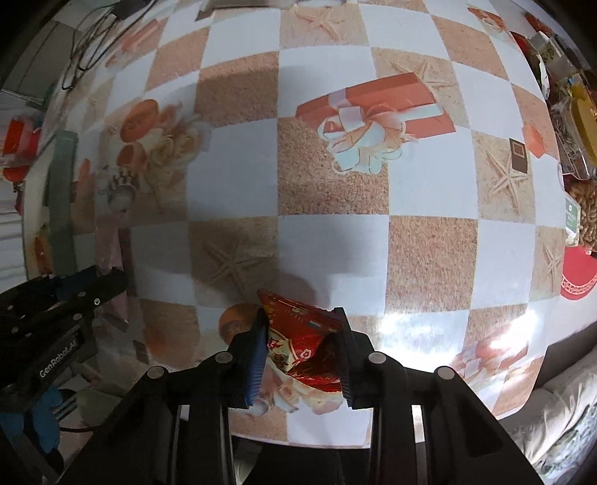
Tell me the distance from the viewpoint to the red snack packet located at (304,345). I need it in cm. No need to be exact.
The depth is 10cm.

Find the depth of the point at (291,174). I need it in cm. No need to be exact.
Approximately 13cm.

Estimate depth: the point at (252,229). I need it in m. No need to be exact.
Somewhere near 0.14m.

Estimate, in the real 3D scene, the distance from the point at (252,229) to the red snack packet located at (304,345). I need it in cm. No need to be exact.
I'd say 8cm.

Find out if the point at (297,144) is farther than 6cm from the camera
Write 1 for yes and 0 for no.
1

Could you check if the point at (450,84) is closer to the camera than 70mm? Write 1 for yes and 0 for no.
0

